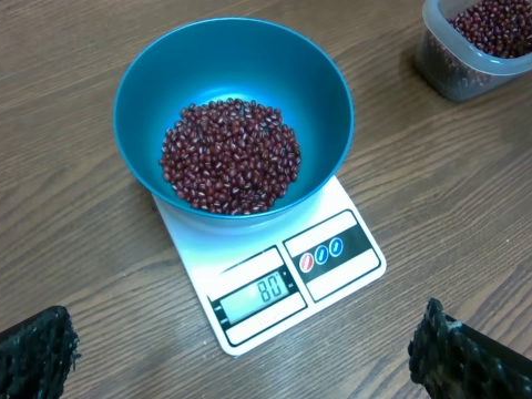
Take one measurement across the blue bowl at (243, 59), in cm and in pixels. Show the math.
Physical size ≈ 16.6 cm
Opposite edges: (114, 118), (354, 118)
Size in pixels = 354 - 114 = 240 px
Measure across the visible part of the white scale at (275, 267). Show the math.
Physical size ≈ 15.1 cm
Opposite edges: (190, 279), (354, 204)
Size in pixels = √((354 - 190)² + (279 - 204)²) = 180 px
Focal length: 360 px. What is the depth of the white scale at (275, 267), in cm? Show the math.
Distance from the camera = focal length × physical size / size in pixels = 360 × 15.1 / 180 = 30.2 cm
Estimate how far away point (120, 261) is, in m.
0.306
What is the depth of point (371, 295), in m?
0.303
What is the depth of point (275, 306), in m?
0.281
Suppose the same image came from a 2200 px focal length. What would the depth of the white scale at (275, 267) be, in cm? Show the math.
Distance from the camera = focal length × physical size / size in pixels = 2200 × 15.1 / 180 = 184.6 cm
